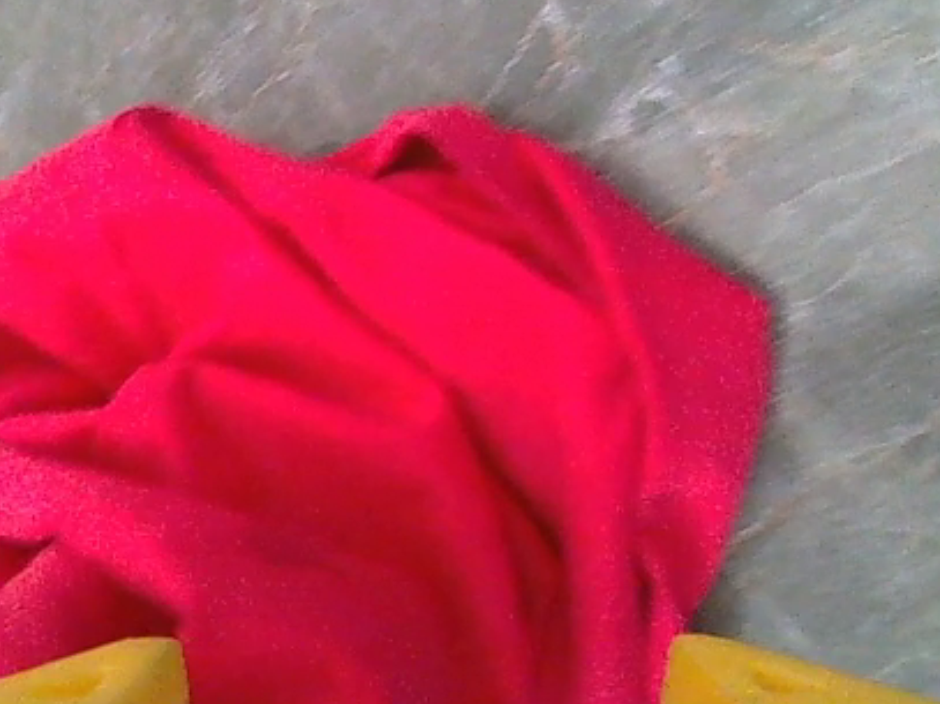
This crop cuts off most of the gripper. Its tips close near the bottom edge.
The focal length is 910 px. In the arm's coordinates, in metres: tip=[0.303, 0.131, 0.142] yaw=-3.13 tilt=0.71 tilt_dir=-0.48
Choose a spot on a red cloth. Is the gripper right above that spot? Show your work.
Red cloth: pixel (382, 421)
Where the gripper would land: (781, 436)
Error right in the image ≈ -0.071 m
Error up in the image ≈ 0.002 m
Image right, in the arm's axes = (cos(yaw), sin(yaw)) = (cos(-3.13), sin(-3.13)) = (-1.000, -0.012)
Image up, in the arm's axes = (-sin(yaw), cos(yaw)) = (0.012, -1.000)
Move = error right * image right + error up * image up = -0.071 * (-1.000, -0.012) + 0.002 * (0.012, -1.000) = (0.071, -0.001) m
Target = tip + move = (0.303, 0.131) + (0.071, -0.001) = (0.374, 0.130) m
Distance to move = sqrt(0.071^2 + (-0.001)^2) = 0.071 m
Lined up (within 0.02 m)? 0.071 >= 0.02, so no
